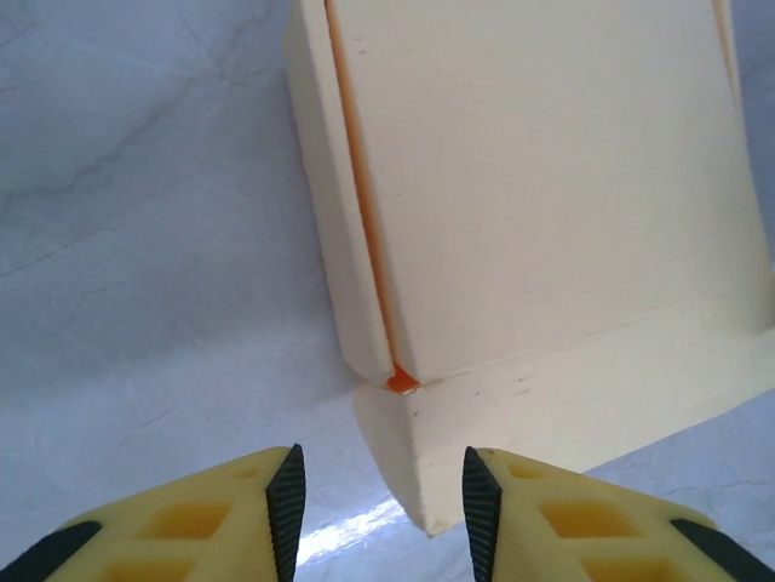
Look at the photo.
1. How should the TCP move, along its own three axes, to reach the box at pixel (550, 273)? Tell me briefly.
4.6 cm right, 1.9 cm up and 5.3 cm forward.
